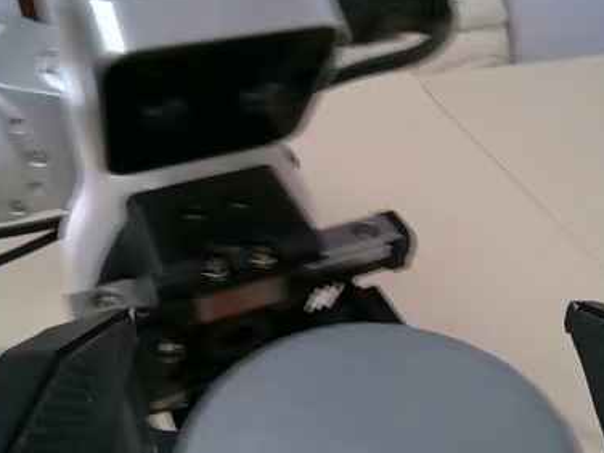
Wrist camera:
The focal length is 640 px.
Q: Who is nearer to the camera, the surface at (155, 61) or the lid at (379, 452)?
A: lid at (379, 452)
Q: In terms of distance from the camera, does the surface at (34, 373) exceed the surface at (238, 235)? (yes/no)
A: no
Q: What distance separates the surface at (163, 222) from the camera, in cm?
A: 13.4
